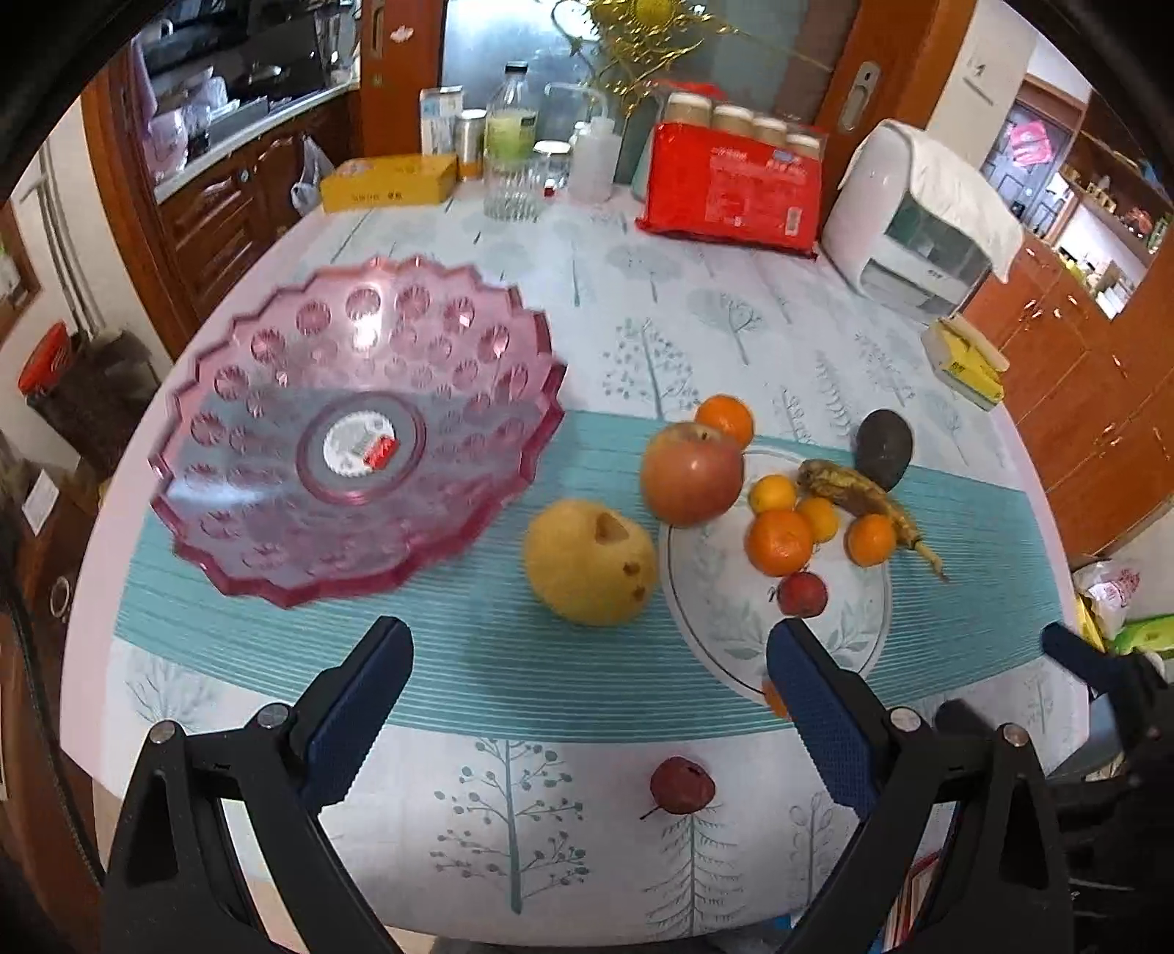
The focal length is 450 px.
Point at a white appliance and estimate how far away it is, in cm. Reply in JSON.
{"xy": [916, 219], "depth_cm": 41.0}
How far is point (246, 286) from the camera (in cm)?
36.5
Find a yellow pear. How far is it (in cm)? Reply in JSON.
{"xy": [588, 561], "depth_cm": 21.3}
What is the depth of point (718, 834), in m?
0.20
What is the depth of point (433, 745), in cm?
20.5
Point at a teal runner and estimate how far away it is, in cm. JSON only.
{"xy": [513, 660], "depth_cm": 23.7}
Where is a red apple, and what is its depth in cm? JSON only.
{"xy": [692, 473], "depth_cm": 25.9}
